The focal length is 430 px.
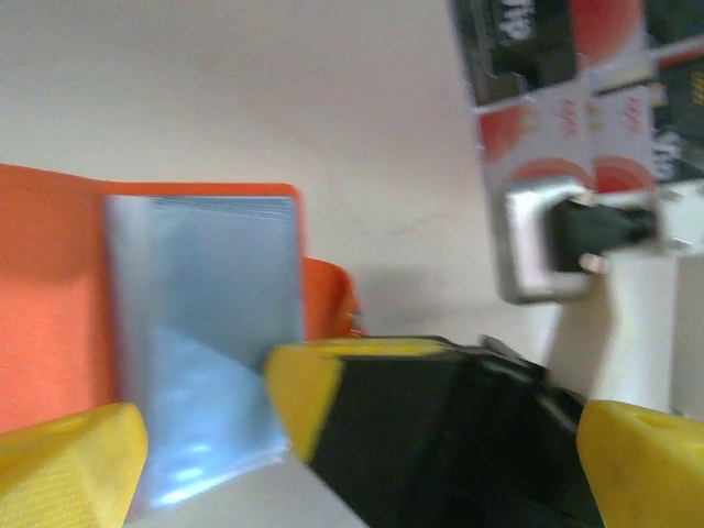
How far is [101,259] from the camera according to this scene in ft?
0.430

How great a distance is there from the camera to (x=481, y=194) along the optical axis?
0.255m

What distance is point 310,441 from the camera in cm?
13.3

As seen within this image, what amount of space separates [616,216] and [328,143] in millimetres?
111

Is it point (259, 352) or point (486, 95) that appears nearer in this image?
point (259, 352)

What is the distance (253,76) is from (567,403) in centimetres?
15.3

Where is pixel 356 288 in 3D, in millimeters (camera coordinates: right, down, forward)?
(2, 12, 198)

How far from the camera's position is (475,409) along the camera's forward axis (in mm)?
129

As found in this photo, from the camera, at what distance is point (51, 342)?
0.406 feet

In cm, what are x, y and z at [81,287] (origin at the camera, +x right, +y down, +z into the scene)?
(-8.1, 0.7, 12.8)

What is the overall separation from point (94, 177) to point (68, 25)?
43mm

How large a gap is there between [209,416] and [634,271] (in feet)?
1.475

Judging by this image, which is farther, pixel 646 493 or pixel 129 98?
pixel 129 98

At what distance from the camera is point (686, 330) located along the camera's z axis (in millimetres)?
569

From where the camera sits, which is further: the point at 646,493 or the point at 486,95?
the point at 486,95

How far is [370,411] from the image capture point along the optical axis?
13.0 cm

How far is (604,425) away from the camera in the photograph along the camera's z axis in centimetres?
8.4
